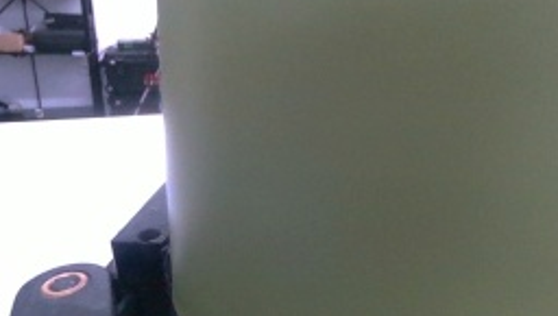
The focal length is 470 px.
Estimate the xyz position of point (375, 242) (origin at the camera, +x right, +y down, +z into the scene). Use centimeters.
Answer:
(0.9, 0.8, 4.3)

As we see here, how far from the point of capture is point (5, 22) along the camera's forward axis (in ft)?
9.387

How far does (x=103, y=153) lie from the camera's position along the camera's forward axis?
0.359 m

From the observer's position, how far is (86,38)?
8.868 feet

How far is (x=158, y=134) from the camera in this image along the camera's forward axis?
408 mm

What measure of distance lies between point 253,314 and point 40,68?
10.662ft

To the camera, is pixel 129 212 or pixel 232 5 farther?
pixel 129 212

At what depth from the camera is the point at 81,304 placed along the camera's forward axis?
7.0 centimetres

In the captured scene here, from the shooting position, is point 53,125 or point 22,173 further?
point 53,125

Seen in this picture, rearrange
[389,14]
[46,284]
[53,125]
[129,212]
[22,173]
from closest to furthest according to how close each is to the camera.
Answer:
[389,14], [46,284], [129,212], [22,173], [53,125]

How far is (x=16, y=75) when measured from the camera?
2.930 m

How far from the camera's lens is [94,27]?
2741 millimetres

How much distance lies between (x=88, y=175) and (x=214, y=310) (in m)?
0.291

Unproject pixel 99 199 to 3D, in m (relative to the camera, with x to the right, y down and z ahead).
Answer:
(-0.100, 0.023, 0.281)

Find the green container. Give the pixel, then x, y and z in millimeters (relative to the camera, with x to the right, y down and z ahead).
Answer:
[445, 131], at (14, -2, 38)

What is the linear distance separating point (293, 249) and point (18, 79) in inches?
129.66

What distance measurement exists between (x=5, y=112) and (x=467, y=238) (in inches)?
122.99

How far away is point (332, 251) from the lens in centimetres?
4.5
